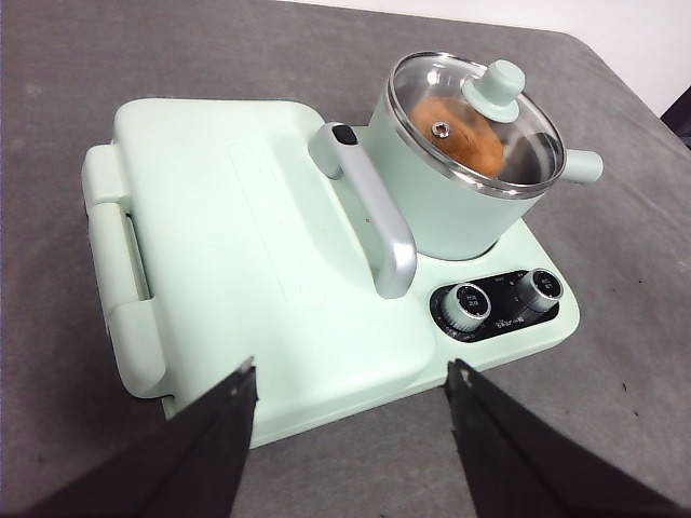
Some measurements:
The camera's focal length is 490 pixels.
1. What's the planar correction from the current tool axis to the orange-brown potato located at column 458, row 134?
7.9 cm right, 2.9 cm up.
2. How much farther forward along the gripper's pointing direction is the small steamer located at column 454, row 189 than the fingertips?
24.6 cm.
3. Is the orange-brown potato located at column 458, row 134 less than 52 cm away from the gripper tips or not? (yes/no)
Yes.
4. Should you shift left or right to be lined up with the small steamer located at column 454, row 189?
Right.
